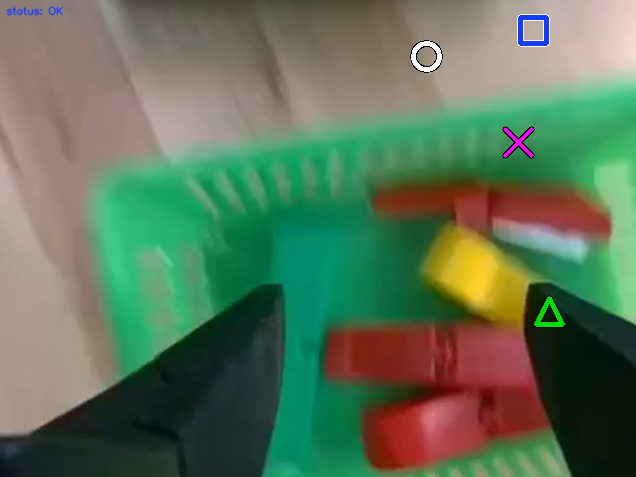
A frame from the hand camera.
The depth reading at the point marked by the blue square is 7 inches.
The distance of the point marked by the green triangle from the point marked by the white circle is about 5 inches.
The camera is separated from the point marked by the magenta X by 6 inches.
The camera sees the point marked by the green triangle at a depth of 4 inches.
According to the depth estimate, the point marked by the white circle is 7 inches from the camera.
